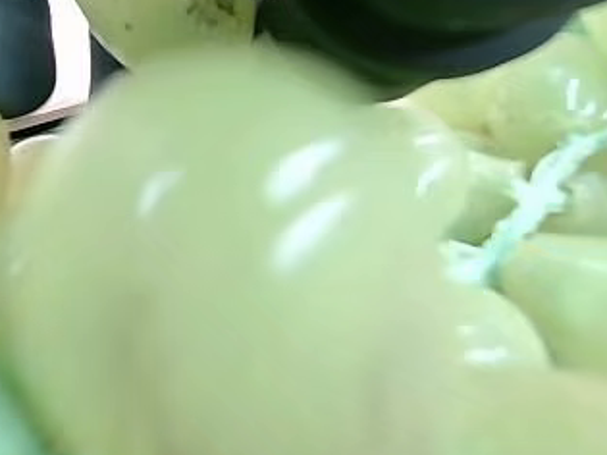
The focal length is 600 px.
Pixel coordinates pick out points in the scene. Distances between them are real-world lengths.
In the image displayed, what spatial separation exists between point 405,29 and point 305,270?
0.04m

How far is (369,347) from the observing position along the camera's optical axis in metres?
0.09

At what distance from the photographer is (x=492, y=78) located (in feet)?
0.45

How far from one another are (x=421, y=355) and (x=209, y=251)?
0.03 metres

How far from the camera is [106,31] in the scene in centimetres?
10.0

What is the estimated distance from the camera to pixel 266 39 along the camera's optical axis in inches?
4.10

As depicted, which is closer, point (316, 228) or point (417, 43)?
point (417, 43)

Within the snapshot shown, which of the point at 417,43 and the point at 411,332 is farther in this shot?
the point at 411,332

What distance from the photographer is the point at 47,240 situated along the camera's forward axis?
9.1 centimetres

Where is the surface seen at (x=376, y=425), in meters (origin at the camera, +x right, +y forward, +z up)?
(0.010, 0.089, -0.027)

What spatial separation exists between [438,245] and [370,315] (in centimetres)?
2.6

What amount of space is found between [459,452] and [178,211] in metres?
0.05

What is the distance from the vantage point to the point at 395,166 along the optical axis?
0.10 metres

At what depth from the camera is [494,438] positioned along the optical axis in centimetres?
9.2

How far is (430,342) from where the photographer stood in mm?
94

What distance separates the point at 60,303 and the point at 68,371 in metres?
0.01

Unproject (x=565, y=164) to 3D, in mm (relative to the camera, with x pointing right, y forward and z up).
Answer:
(53, 136, 14)

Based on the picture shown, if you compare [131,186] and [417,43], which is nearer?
[417,43]

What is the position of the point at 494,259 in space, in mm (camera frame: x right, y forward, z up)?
(36, 127, -6)

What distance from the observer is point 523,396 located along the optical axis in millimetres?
95

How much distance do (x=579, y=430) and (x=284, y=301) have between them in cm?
4.3
